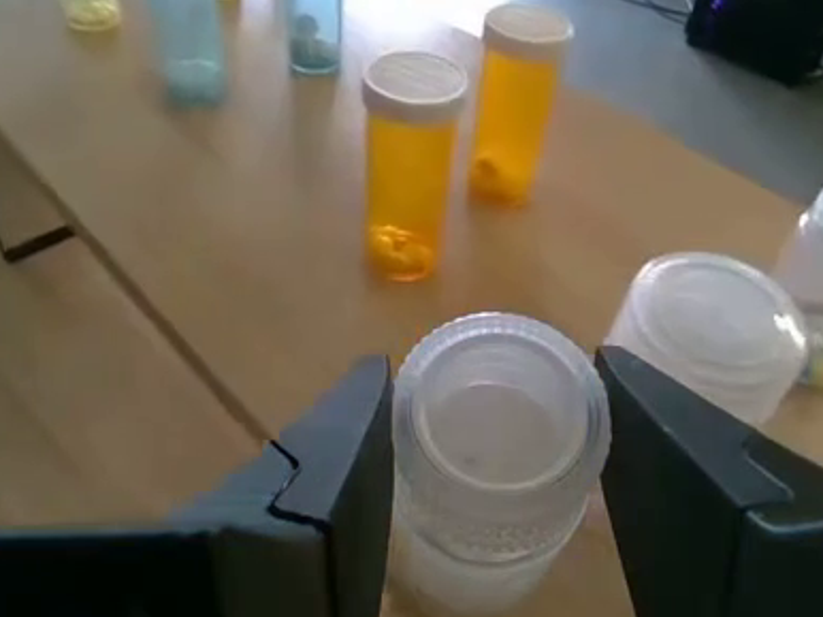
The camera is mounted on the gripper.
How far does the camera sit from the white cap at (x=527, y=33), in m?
The depth is 0.194 m.
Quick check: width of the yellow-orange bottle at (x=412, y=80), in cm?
I'd put it at 2.1 cm.
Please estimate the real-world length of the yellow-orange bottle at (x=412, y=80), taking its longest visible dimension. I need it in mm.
Maybe 65 mm.
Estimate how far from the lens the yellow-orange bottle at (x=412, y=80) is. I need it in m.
0.168 m, roughly.
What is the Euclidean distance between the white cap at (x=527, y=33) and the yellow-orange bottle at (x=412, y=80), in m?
~0.046 m
